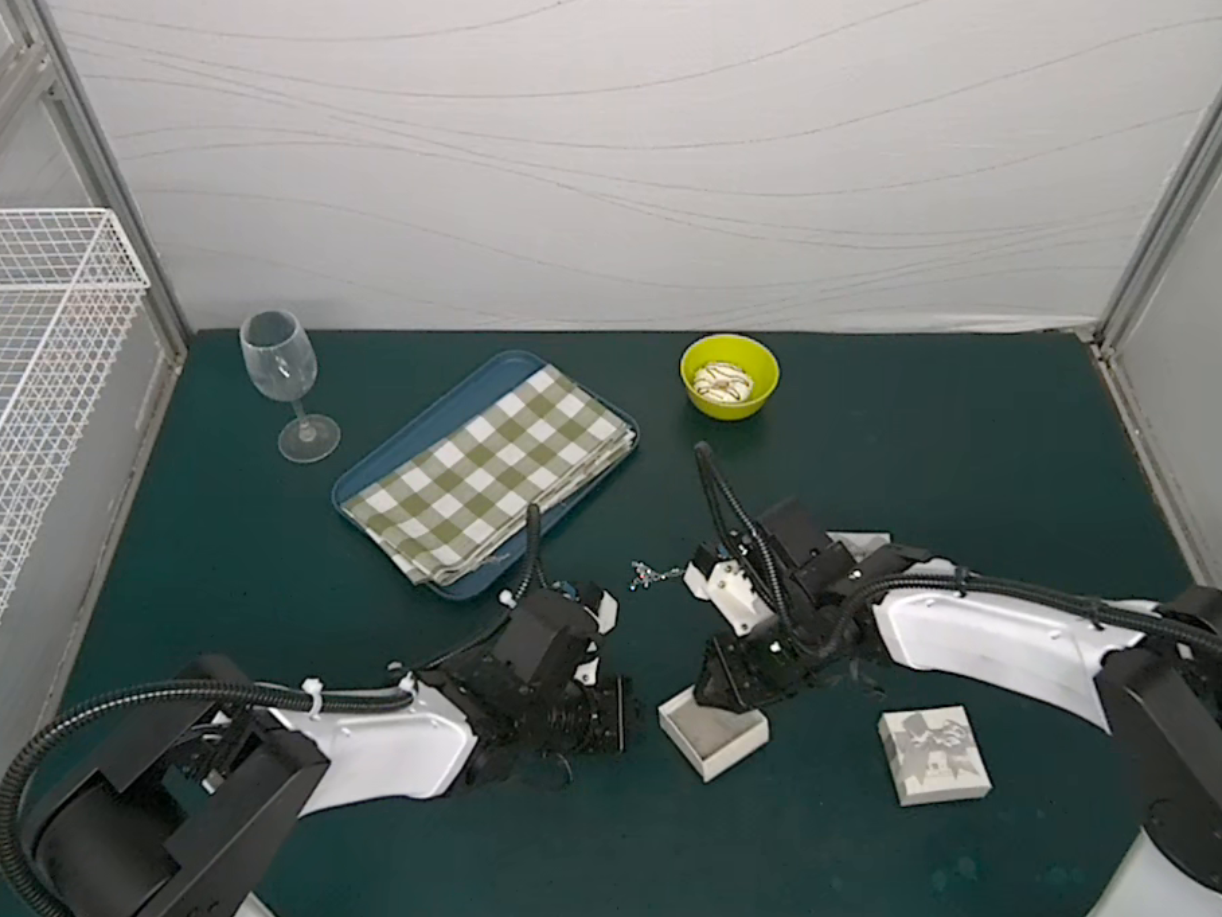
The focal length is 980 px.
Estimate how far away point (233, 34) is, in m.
0.958
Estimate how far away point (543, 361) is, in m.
1.194
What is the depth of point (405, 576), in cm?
99.4
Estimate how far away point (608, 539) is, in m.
1.093
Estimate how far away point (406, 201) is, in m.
1.103
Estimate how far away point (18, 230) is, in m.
0.781
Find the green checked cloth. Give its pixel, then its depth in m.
(468, 496), 1.077 m
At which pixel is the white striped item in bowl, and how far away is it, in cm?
(722, 381), 115.3 cm
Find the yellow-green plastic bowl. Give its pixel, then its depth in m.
(758, 361), 1.162 m
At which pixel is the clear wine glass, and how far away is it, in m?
(277, 352), 0.997 m
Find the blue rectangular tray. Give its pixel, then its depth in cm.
(438, 425), 114.1 cm
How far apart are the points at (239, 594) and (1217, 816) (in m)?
0.867
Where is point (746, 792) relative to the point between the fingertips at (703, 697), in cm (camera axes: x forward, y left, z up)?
-2.5, -3.6, -7.9
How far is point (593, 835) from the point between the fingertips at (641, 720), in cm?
10.8
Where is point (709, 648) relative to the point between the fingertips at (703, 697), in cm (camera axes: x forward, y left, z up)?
-9.3, 0.4, 6.6
